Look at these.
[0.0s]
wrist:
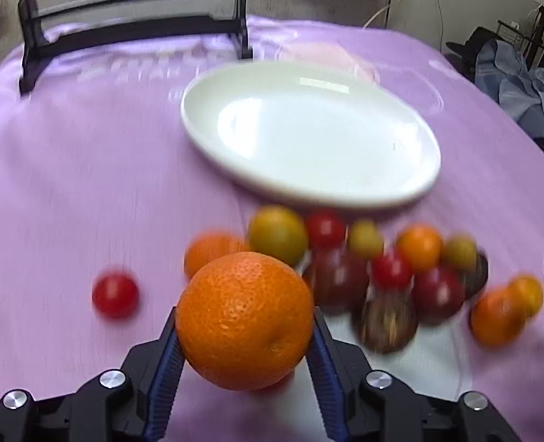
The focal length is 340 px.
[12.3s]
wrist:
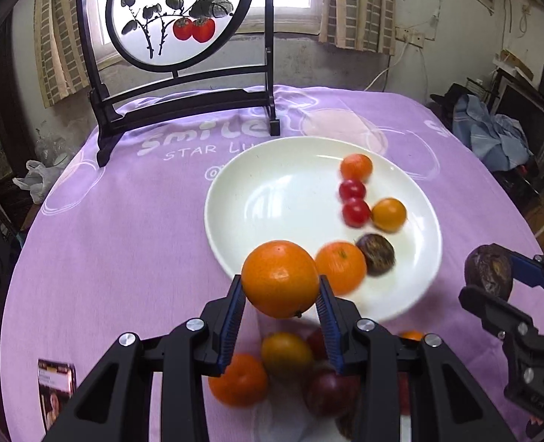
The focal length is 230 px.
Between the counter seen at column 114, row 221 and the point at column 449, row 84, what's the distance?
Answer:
about 157.2 centimetres
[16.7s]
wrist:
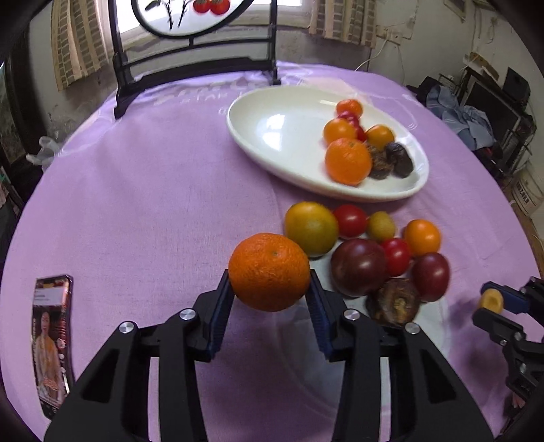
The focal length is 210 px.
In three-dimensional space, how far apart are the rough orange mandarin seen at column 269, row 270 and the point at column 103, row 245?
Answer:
about 16.3 centimetres
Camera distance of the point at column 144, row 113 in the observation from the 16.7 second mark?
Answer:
about 28.8 centimetres
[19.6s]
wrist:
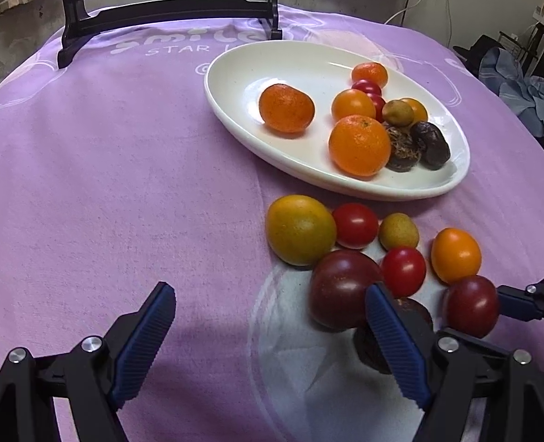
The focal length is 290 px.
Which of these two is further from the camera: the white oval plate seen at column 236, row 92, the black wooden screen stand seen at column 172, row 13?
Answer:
the black wooden screen stand
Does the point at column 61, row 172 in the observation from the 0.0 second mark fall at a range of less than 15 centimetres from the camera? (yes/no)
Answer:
no
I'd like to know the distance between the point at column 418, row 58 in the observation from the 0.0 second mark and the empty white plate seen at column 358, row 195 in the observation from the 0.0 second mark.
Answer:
about 49.0 centimetres
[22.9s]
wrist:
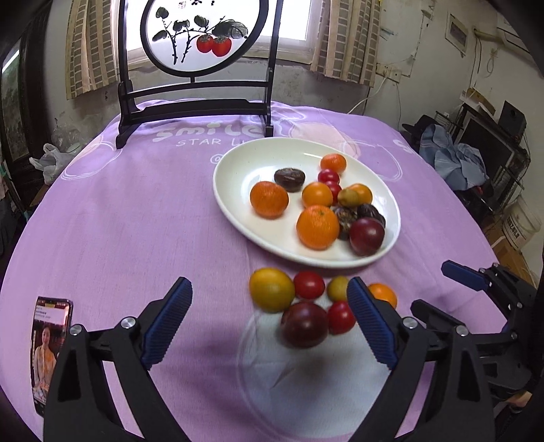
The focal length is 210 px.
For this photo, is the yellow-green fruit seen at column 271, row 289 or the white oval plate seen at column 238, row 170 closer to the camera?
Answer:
the yellow-green fruit
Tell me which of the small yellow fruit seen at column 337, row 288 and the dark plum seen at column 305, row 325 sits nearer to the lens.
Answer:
the dark plum
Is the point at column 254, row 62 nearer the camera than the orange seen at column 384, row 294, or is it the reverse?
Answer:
the orange seen at column 384, row 294
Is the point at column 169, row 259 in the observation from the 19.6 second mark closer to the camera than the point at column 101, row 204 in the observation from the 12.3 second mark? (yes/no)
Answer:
yes
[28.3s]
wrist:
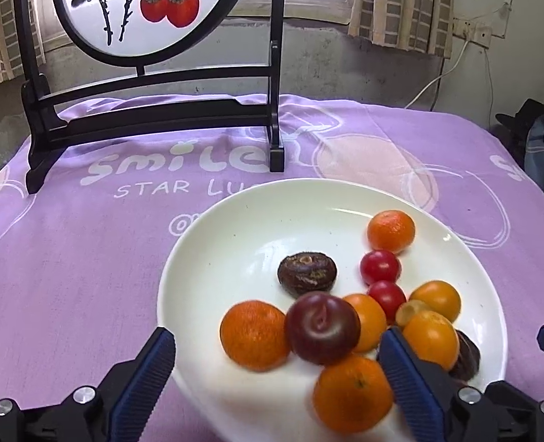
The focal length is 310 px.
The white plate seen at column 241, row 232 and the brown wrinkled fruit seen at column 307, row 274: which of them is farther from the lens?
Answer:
the white plate
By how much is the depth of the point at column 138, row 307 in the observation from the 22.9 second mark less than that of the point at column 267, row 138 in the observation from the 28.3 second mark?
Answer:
26.1 centimetres
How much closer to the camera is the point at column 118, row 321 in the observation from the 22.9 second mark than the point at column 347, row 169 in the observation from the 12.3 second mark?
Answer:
12.5 centimetres
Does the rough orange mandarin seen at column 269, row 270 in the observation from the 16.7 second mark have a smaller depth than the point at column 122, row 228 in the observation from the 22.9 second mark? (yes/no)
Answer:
yes
